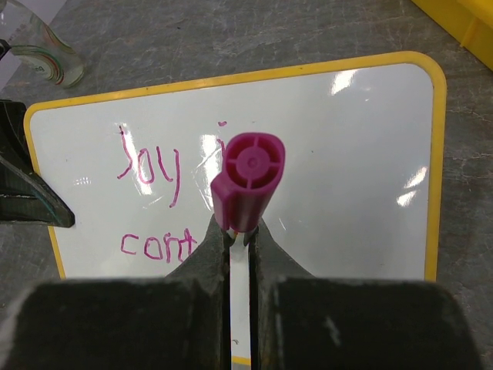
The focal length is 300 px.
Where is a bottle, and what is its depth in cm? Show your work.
Position in the image: (33, 42)
Edges: (22, 59), (50, 29)
Span in the image = sqrt((50 - 22)^2 + (59 - 29)^2) = 41 px
Real span ≈ 6.1 cm
Distance from the camera = focal length * real span / span in the image = 300 * 6.1 / 41 = 44.6 cm
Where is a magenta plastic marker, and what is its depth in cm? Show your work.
Position in the image: (243, 188)
Edges: (222, 171), (273, 192)
Span in the image = sqrt((273 - 222)^2 + (192 - 171)^2) = 55 px
Real span ≈ 1.3 cm
Distance from the camera = focal length * real span / span in the image = 300 * 1.3 / 55 = 7.1 cm
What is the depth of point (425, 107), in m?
0.154
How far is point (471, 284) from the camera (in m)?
0.225
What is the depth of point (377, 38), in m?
0.336
